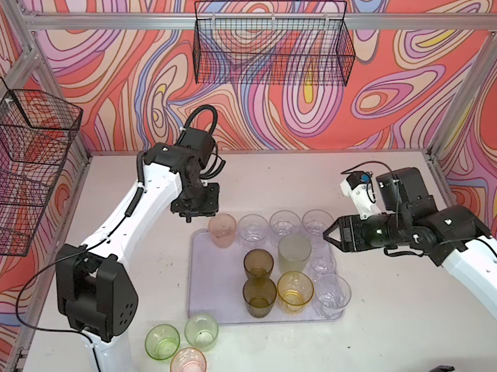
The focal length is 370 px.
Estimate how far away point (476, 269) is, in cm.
47.5
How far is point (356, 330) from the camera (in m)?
0.872
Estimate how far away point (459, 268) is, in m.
0.497
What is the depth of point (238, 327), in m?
0.868
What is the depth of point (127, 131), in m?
1.204
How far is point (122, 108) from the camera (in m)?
1.138
